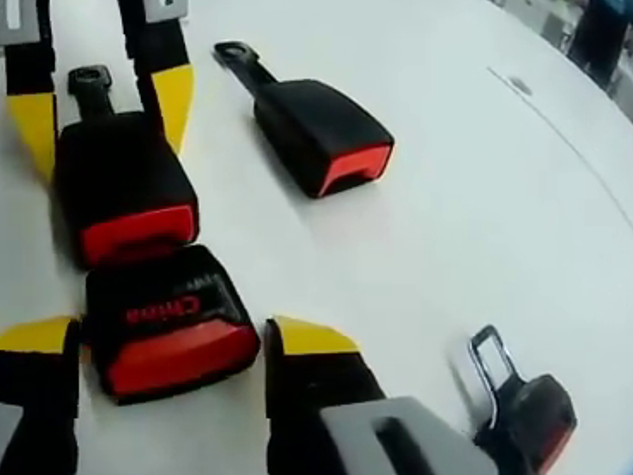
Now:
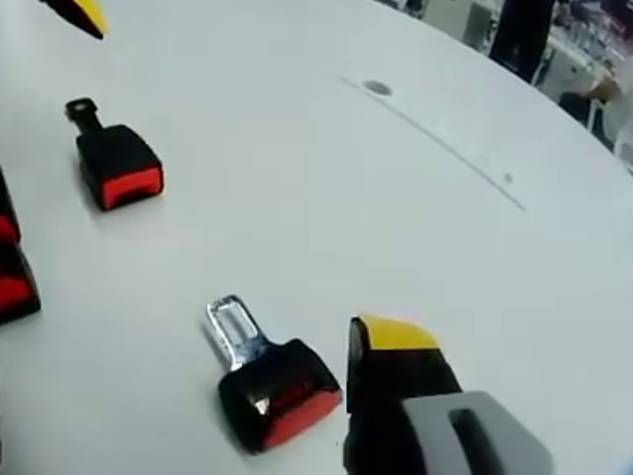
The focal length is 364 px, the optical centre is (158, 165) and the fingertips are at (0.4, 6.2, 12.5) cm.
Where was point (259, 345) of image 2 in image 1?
[515, 384]
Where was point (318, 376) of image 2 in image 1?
[566, 413]
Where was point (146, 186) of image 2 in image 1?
[367, 168]
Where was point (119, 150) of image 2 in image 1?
[335, 117]
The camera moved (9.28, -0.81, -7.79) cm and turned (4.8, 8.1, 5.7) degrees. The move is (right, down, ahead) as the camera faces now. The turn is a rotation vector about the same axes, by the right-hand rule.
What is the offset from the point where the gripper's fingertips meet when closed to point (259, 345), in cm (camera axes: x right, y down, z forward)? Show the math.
Same point in image 1: (515, 384)
Lens distortion: too large to triangulate
Depth by eye: about 16.4 cm
Right of the camera: about 5.2 cm
Down from the camera: about 9.2 cm
Offset = (right, down, depth) - fingertips = (5.2, 9.2, 16.4) - (0.4, 6.2, 12.5) = (4.8, 3.0, 3.9) cm
Between the fingers? no
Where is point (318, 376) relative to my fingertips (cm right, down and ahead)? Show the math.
Same point in image 1: (566, 413)
Lens distortion: too large to triangulate
Depth by eye: about 13.3 cm
Right of the camera: about 7.2 cm
Down from the camera: about 9.6 cm
Offset = (right, down, depth) - fingertips = (7.2, 9.6, 13.3) - (0.4, 6.2, 12.5) = (6.8, 3.4, 0.8) cm
Between the fingers? no
